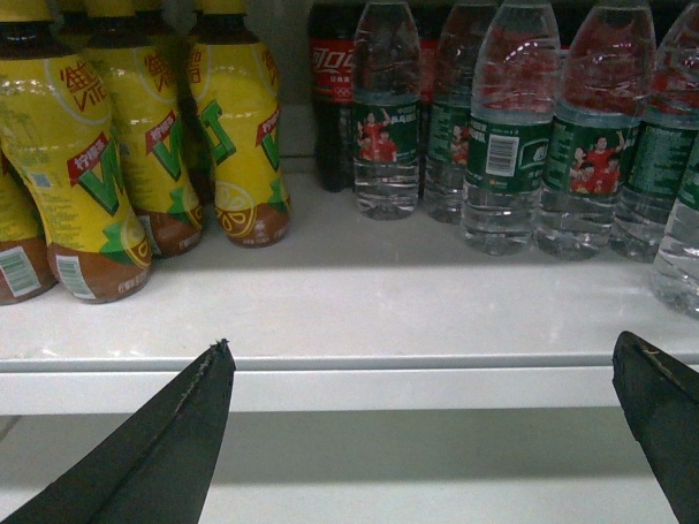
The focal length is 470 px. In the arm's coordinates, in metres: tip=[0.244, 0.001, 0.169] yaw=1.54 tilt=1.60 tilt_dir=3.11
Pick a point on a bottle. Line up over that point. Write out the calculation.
Bottle: at (607, 68)
Where the gripper would land: below the picture
Gap right in the picture ≈ 0.152 m
Gap up in the picture ≈ 0.265 m
Picture right, in the arm's axes = (cos(yaw), sin(yaw)) = (cos(1.54), sin(1.54)) = (0.031, 1.000)
Picture up, in the arm's axes = (-sin(yaw), cos(yaw)) = (-1.000, 0.031)
Move = gap right · picture right + gap up · picture up = 0.152 · (0.031, 1.000) + 0.265 · (-1.000, 0.031) = (-0.260, 0.160) m
Target = tip + move = (0.244, 0.001) + (-0.260, 0.160) = (-0.016, 0.161) m
Length of the move = √((-0.260)² + 0.160²) = 0.305 m
Lined up to begin with (within 0.02 m)? 0.305 ≥ 0.02, so no
